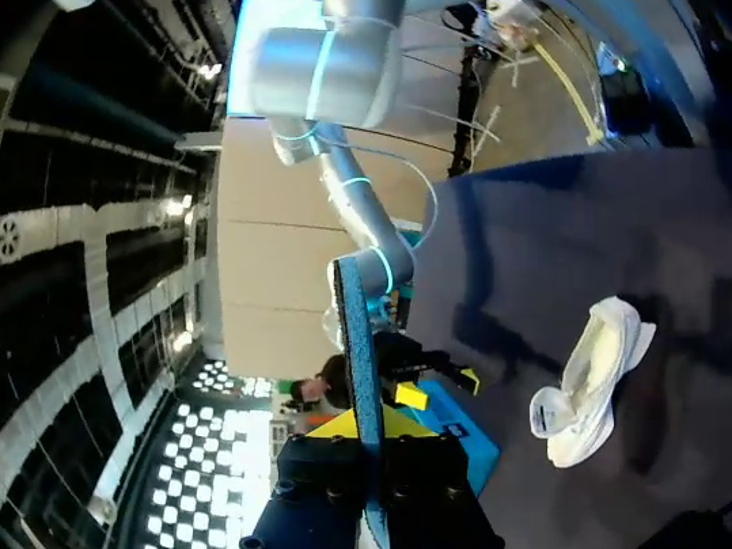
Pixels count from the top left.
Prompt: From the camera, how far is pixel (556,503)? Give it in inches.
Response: Approximately 12.3 inches.

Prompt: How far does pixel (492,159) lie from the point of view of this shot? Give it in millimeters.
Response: Approximately 1796 millimeters.

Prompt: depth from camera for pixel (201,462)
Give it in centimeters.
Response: I'd say 453.8 centimeters.

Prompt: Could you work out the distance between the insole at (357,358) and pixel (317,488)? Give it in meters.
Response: About 0.043 meters, straight-line.

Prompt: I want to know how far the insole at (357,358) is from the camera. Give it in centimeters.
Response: About 8.5 centimeters.

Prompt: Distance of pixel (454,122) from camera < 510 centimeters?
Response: Yes.

